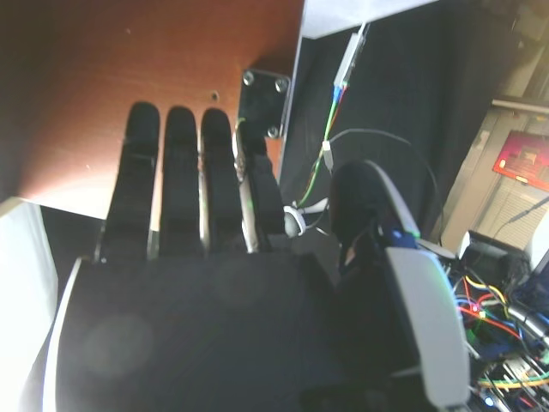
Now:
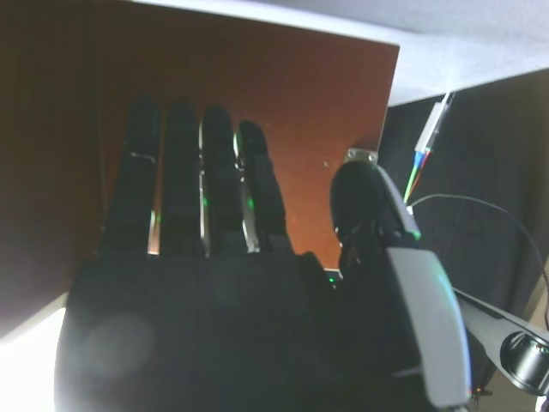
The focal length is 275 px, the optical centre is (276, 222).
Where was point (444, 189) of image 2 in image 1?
[365, 126]
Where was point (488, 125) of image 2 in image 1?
[405, 63]
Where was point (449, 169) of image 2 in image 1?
[370, 107]
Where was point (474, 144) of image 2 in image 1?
[393, 82]
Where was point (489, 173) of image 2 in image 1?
[405, 111]
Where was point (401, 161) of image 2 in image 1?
[325, 99]
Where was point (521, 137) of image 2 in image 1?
[434, 76]
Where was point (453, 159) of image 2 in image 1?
[373, 96]
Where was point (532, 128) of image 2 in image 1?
[443, 67]
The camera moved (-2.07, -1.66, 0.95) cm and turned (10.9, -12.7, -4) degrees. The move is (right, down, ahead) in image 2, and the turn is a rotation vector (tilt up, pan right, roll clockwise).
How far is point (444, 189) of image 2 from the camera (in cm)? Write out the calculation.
Same point in image 1: (365, 126)
Lens distortion: small
Corrected for the turn = (365, 126) rotated by (-10.9, 12.7, 4) degrees = (438, 184)
Disparity in x = 438 − 444 = -6 px, too small to triangulate
Depth by eye ≈ 89.8 cm
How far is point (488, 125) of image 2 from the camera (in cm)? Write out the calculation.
Same point in image 1: (405, 63)
Lens distortion: too large to triangulate
Depth by eye ≈ 88.3 cm
